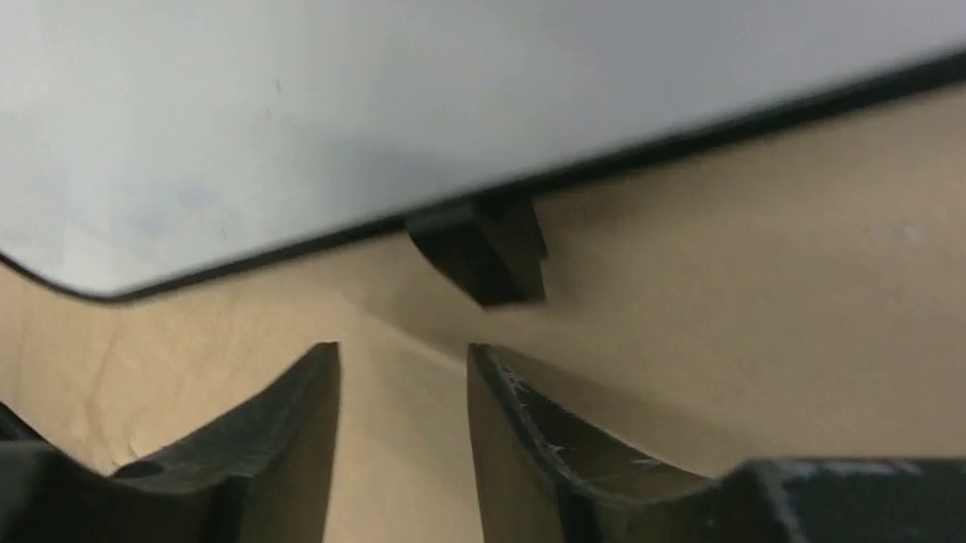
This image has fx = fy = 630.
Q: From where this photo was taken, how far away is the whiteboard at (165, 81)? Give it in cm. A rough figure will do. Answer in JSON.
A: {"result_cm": 10}
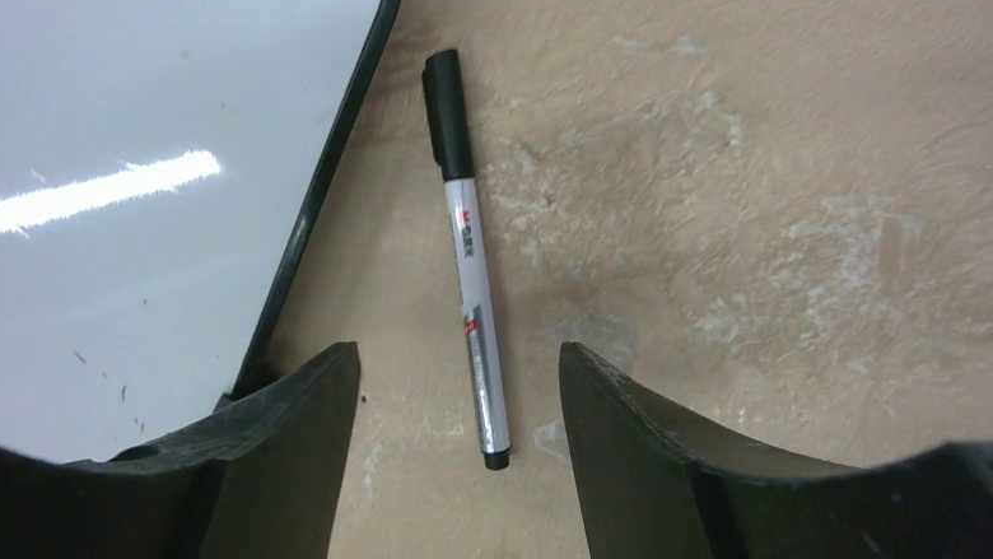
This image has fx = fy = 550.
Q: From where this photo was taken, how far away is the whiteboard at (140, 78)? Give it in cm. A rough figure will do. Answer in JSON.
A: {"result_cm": 15}
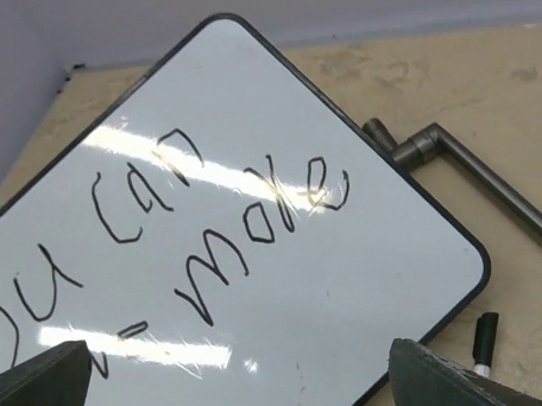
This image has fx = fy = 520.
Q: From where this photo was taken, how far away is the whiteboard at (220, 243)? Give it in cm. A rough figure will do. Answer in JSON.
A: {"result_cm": 39}
